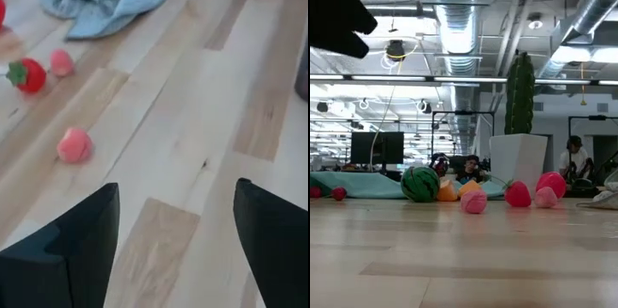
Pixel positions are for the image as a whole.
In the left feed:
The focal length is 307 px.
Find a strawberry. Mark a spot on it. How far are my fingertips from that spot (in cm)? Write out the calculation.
Where the fingertips would meet: at (174, 195), depth ≈ 11.0 cm
Strawberry: at (29, 74), depth ≈ 33.7 cm
Ahead = object depth − fingertip depth = 33.7 − 11.0 = 22.7 cm
Right of the fingertips ≈ -13.9 cm
Down from the fingertips ≈ -9.3 cm
Straight-line distance = √(ahead² + right² + down²) = √(22.7² + (-13.9)² + (-9.3)²) = 28.2 cm
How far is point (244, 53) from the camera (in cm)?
38.6
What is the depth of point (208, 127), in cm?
30.9
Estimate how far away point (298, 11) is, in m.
0.440
